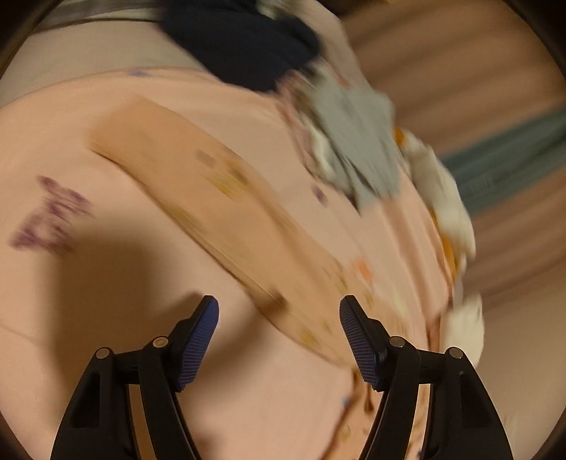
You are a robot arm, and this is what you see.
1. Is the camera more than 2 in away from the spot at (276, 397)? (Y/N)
Y
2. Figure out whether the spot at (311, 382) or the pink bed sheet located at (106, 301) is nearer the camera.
The nearer one is the pink bed sheet located at (106, 301).
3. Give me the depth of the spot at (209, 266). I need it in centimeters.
Around 12.9 cm.
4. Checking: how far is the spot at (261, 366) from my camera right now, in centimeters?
I'd estimate 12.5 cm.
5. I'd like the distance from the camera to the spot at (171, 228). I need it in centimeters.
That's 12.0 cm.
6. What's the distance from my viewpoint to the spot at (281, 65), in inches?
Around 8.6 in.
